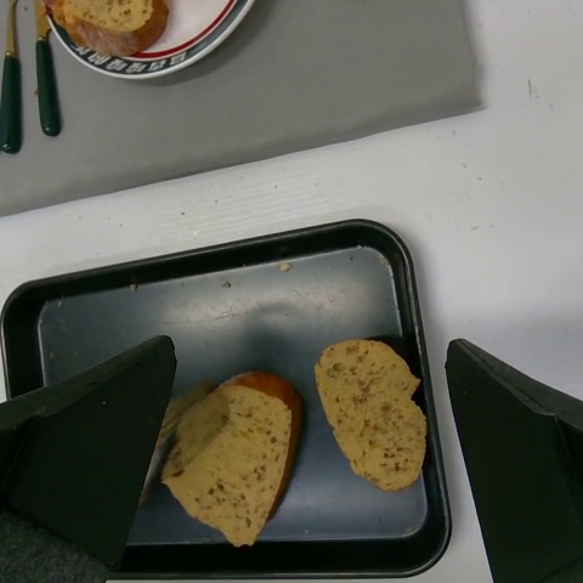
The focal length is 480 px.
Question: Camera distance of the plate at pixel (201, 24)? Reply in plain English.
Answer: The camera is 14.2 in from the plate at pixel (201, 24).

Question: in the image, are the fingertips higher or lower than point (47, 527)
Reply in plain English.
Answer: The fingertips are higher in the image.

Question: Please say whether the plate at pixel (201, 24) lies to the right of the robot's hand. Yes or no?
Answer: No

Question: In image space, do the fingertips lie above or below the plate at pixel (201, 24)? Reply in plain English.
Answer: In the photo, the fingertips are below the plate at pixel (201, 24).

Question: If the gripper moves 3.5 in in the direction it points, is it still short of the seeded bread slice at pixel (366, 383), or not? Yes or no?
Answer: No

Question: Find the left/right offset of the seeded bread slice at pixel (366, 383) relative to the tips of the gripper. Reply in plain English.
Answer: 1.2 in right, more or less.

